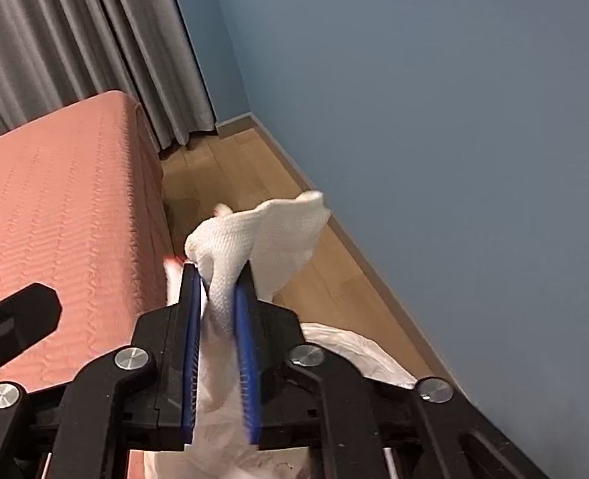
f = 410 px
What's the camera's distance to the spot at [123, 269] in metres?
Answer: The depth at the spot at [123, 269] is 0.549 metres.
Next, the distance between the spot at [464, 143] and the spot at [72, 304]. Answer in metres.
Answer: The 3D distance between the spot at [464, 143] and the spot at [72, 304] comes to 0.574 metres.
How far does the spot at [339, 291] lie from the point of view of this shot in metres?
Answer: The camera's distance to the spot at [339, 291] comes out to 1.093 metres.
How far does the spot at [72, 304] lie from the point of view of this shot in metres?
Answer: The range from the camera to the spot at [72, 304] is 0.500 metres.
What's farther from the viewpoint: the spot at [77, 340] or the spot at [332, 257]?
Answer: Between the spot at [77, 340] and the spot at [332, 257], the one lying at greater depth is the spot at [332, 257].
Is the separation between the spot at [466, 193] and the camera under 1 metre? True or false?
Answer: true
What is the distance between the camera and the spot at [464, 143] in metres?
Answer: Looking through the camera, the spot at [464, 143] is about 0.523 metres away.
